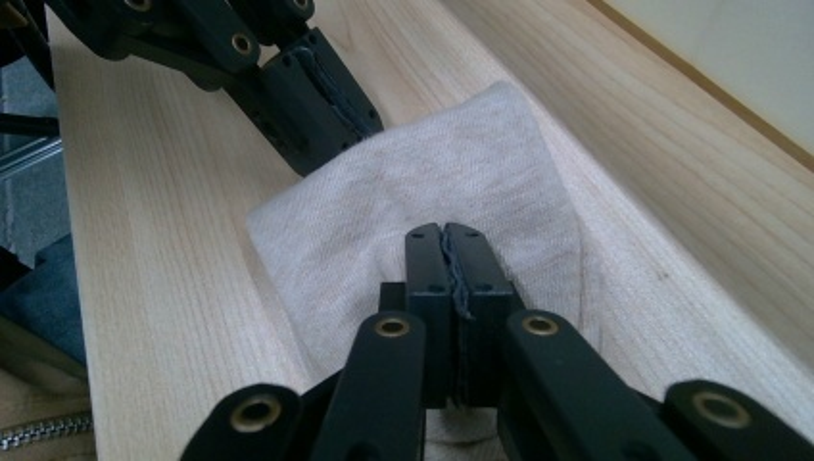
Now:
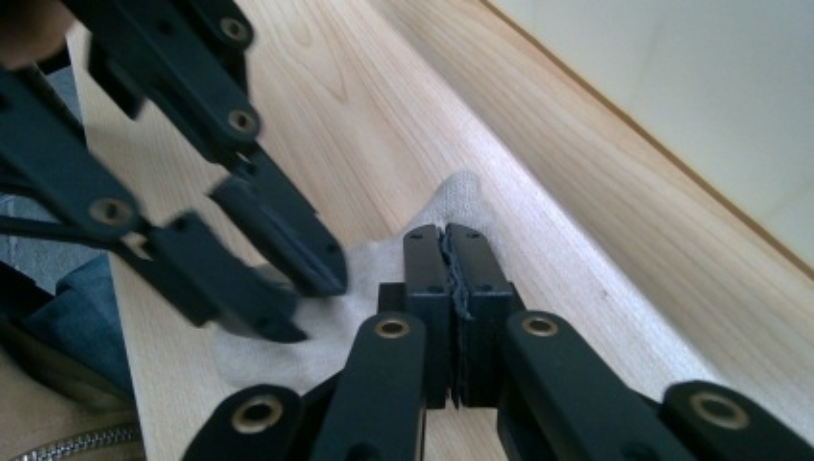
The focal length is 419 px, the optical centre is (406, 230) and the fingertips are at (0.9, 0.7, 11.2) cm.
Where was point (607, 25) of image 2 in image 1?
out of view
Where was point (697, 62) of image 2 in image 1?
out of view
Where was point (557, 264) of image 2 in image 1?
[604, 239]
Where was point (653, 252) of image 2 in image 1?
[724, 226]
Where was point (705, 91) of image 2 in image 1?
out of view
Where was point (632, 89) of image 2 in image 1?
[697, 36]
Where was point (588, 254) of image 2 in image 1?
[642, 228]
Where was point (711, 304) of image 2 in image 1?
[800, 290]
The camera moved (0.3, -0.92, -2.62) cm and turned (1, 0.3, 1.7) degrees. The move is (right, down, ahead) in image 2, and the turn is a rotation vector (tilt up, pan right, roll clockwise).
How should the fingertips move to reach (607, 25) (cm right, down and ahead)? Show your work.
Match in image 1: out of view, so can't triangulate
Estimated depth ≈ 14.2 cm
Right of the camera = (x − centre x) × depth ÷ focal length = (607 − 406) × 14.2 ÷ 419 = 6.8 cm
Down from the camera = (y − centre y) × depth ÷ focal length = (25 − 230) × 14.2 ÷ 419 = -6.9 cm
From the fingertips = (right, down, depth) − fingertips = (6.8, -6.9, 14.2) − (0.9, 0.7, 11.2) = (5.9, -7.6, 3.0) cm
Between the fingers? no
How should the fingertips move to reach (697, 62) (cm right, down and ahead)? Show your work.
Match in image 1: out of view, so can't triangulate
Estimated depth ≈ 11.8 cm
Right of the camera = (x − centre x) × depth ÷ focal length = (697 − 406) × 11.8 ÷ 419 = 8.2 cm
Down from the camera = (y − centre y) × depth ÷ focal length = (62 − 230) × 11.8 ÷ 419 = -4.7 cm
From the fingertips = (right, down, depth) − fingertips = (8.2, -4.7, 11.8) − (0.9, 0.7, 11.2) = (7.3, -5.4, 0.6) cm
Between the fingers? no
